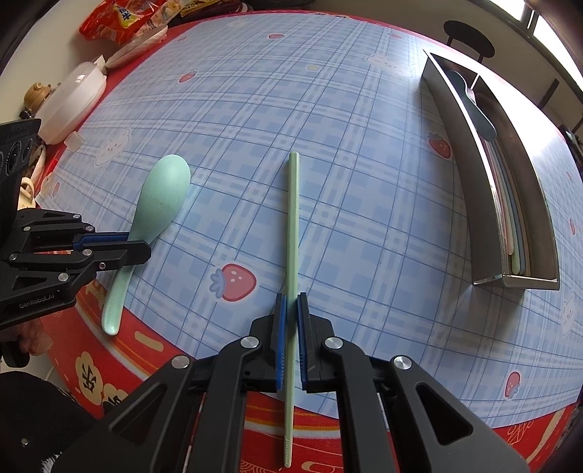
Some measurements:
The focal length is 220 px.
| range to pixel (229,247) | 5.8 inches |
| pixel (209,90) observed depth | 8.1 inches |
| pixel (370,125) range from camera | 6.7 inches |
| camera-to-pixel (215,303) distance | 5.3 inches |
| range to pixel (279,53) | 8.8 inches |
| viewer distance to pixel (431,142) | 6.4 inches |
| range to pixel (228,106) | 7.6 inches |
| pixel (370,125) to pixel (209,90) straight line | 7.3 inches |
